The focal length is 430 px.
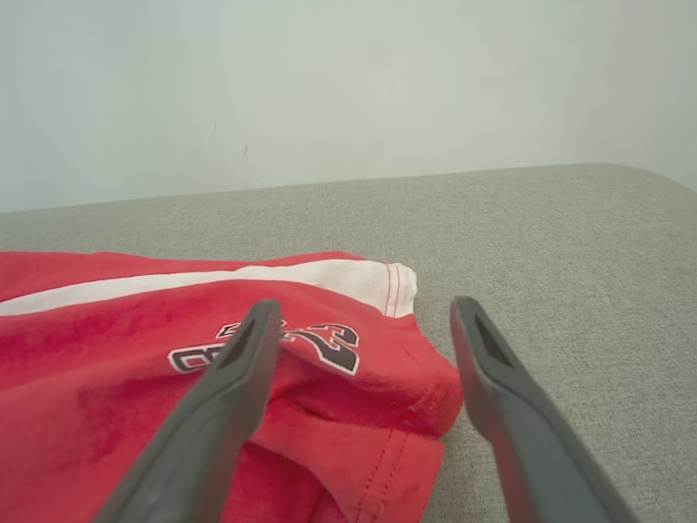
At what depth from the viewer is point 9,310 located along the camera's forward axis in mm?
215

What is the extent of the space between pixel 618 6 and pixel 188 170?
1.974 feet

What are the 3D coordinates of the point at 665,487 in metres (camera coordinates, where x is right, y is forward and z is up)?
(0.125, 0.149, -0.089)

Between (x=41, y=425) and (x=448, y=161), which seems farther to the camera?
(x=448, y=161)

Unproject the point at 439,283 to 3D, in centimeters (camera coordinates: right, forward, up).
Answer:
(5.8, 26.5, -1.3)

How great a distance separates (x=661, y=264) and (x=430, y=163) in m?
0.389

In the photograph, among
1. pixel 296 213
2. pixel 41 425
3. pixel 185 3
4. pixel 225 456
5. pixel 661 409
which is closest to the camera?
pixel 225 456

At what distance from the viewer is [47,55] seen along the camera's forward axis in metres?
0.569

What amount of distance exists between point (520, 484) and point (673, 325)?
21.5 cm

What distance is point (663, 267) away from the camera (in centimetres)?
26.5

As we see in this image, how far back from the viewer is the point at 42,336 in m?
0.194

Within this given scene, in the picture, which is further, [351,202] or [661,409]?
[351,202]

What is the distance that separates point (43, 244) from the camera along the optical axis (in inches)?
14.44

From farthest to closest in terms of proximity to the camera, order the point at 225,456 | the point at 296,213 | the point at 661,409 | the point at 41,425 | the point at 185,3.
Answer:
the point at 185,3
the point at 296,213
the point at 661,409
the point at 41,425
the point at 225,456

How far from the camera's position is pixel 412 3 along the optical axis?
0.534m

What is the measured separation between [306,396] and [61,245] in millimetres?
312

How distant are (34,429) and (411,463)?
0.406ft

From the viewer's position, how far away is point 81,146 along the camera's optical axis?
620mm

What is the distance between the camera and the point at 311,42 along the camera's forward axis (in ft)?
1.829

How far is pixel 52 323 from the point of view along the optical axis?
0.640 feet

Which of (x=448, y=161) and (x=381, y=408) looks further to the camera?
(x=448, y=161)

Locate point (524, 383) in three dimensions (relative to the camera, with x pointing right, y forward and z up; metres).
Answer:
(0.034, 0.079, -0.024)

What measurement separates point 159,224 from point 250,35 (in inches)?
11.81
